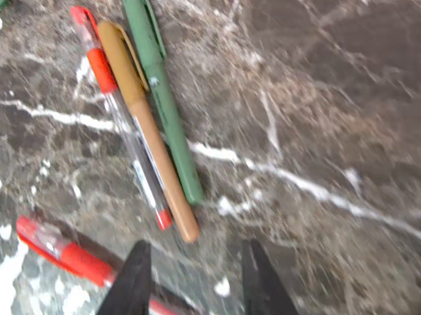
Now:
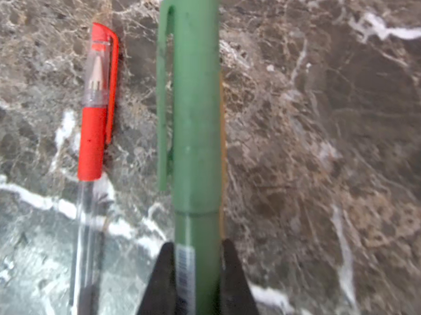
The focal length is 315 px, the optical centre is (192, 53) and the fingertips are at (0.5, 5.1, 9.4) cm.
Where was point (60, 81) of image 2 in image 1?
[78, 39]
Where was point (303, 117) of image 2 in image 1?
[238, 39]
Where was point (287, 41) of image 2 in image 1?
out of view
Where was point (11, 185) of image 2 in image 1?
[47, 111]
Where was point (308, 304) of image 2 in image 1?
[249, 155]
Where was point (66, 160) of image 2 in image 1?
[84, 89]
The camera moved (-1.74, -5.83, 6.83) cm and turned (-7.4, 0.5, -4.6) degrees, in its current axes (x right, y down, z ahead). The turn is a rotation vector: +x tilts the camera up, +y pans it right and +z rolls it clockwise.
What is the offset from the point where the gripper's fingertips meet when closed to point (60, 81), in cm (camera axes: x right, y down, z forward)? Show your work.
Same point in image 1: (78, 39)
Lens distortion: small
Without the rotation = (78, 39) rotated by (7.4, -0.5, 4.6) degrees = (76, -12)
Parallax in y = -12 - 81 = -93 px
Pixels from centre = -12 - 53 = -65 px
Depth = (focal length * move down - pixels from centre * move ahead) / parallax = (315 * (-5.83) - (-65) * 6.83) / (-93) = (-1836.45 - (-443.95)) / (-93) = -1392.5 / (-93) = 15.0 cm
Right of the camera = (x - centre x) * depth / focal length = (60 - 192) * 15.0 / 315 = -6.3 cm
Down from the camera = (y - centre y) * depth / focal length = (81 - 53) * 15.0 / 315 = 1.3 cm
Offset = (right, down, depth) - fingertips = (-6.3, 1.3, 15.0) - (0.5, 5.1, 9.4) = (-6.8, -3.8, 5.6) cm
If I closed now, would that point be between the fingertips? no
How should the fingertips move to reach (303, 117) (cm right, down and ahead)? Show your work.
Same point in image 1: (238, 39)
Lens distortion: small
Without the rotation = (238, 39) rotated by (7.4, -0.5, 4.6) degrees = (238, 2)
Parallax in y = 2 - 117 = -115 px
Pixels from centre = 2 - 53 = -51 px
Depth = (focal length * move down - pixels from centre * move ahead) / parallax = (315 * (-5.83) - (-51) * 6.83) / (-115) = (-1836.45 - (-348.33)) / (-115) = -1488.12 / (-115) = 12.9 cm
Right of the camera = (x - centre x) * depth / focal length = (303 - 192) * 12.9 / 315 = 4.5 cm
Down from the camera = (y - centre y) * depth / focal length = (117 - 53) * 12.9 / 315 = 2.6 cm
Offset = (right, down, depth) - fingertips = (4.5, 2.6, 12.9) - (0.5, 5.1, 9.4) = (4.0, -2.5, 3.5) cm
If I closed now, would that point be between the fingertips? no
